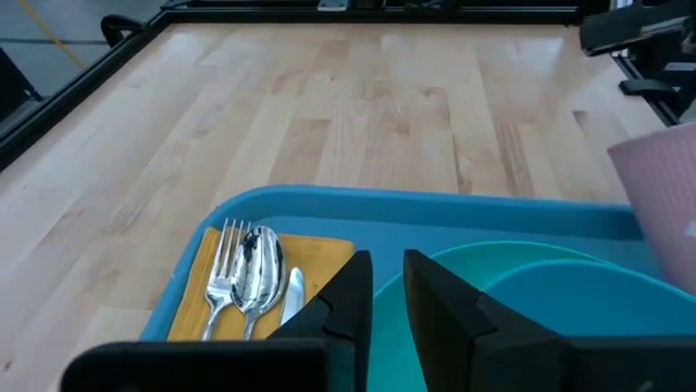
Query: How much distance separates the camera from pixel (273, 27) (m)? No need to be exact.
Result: 0.61 metres
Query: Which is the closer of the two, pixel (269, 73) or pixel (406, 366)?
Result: pixel (406, 366)
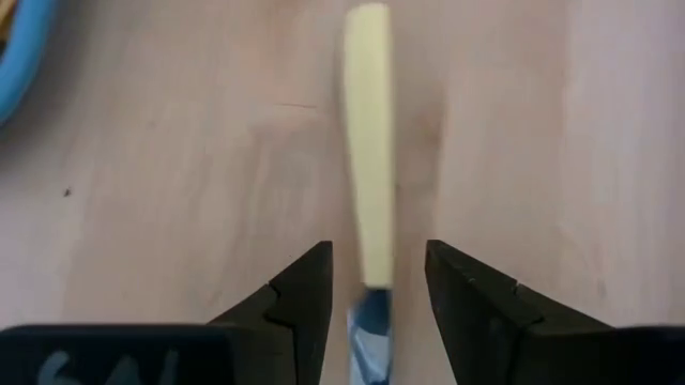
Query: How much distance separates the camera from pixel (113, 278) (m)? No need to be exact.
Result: 0.14 metres
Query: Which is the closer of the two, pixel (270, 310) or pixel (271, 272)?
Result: pixel (270, 310)
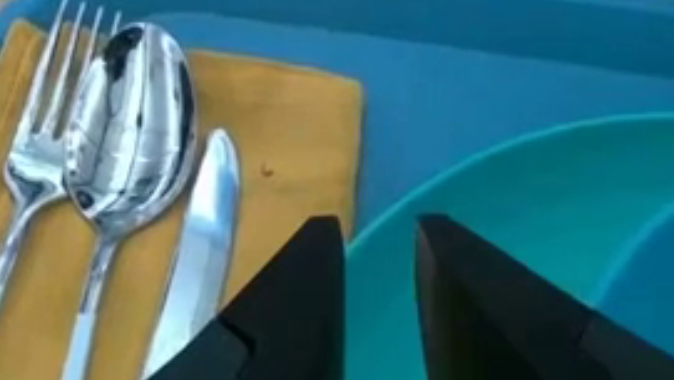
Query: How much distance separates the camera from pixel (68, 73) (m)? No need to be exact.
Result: 0.25 metres
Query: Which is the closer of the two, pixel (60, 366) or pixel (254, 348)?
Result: pixel (254, 348)
